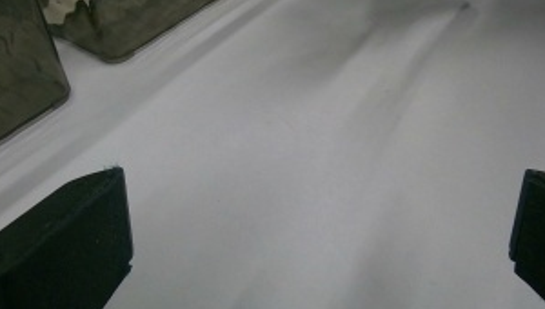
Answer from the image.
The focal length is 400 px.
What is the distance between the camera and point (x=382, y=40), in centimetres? 25.6
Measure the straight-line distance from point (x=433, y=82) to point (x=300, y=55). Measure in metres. 0.081
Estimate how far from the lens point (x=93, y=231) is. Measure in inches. 2.8
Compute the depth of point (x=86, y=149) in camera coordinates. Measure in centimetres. 18.1
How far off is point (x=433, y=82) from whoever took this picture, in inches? 9.1
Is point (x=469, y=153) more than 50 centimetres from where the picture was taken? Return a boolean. False
